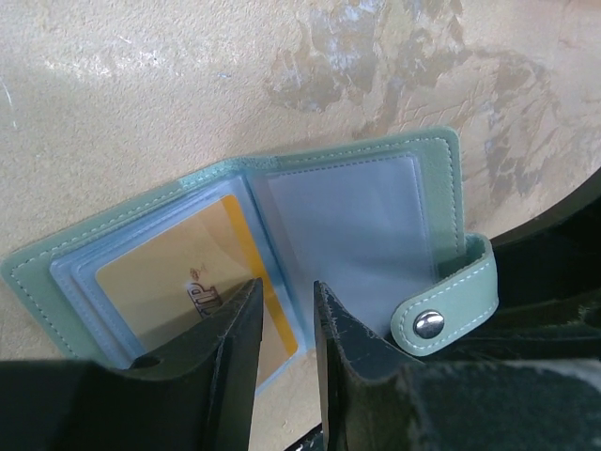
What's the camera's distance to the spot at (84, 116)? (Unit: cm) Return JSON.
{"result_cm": 11.1}
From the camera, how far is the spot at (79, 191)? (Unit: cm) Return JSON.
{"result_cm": 11.5}
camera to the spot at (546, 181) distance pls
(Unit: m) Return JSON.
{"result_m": 0.302}
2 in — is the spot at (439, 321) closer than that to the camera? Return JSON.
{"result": false}
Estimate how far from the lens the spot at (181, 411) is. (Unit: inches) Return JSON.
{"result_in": 2.0}
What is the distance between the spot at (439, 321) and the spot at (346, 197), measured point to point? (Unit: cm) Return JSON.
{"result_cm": 5.1}
